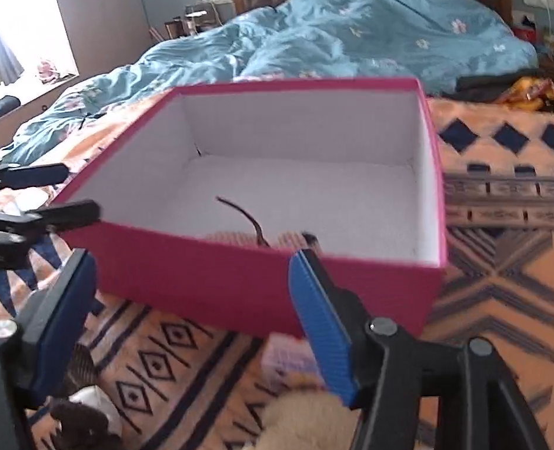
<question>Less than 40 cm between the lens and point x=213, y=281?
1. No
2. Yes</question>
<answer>2.</answer>
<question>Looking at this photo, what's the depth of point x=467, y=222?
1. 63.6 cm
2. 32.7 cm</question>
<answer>2.</answer>
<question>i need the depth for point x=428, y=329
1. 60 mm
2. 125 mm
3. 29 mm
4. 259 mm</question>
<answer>4.</answer>
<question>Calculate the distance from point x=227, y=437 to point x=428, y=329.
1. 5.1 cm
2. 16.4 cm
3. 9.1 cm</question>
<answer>2.</answer>
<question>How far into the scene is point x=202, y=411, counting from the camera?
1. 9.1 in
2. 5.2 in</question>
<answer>1.</answer>
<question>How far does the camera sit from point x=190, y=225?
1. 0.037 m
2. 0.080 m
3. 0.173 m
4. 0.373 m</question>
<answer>4.</answer>
